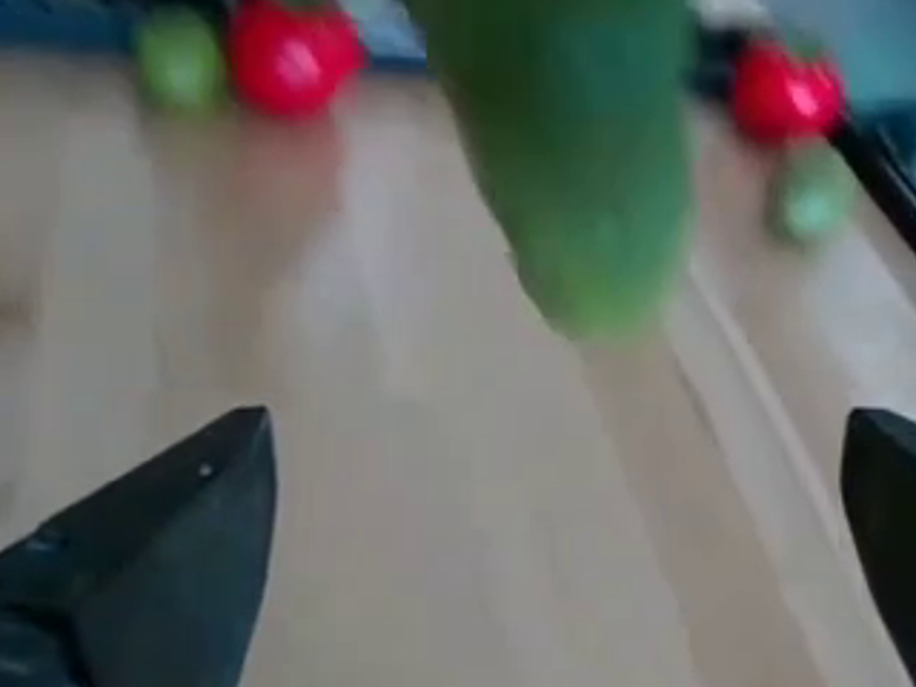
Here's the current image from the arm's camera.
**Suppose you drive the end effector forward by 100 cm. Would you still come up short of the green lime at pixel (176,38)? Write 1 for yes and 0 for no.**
0

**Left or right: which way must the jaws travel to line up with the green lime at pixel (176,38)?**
left

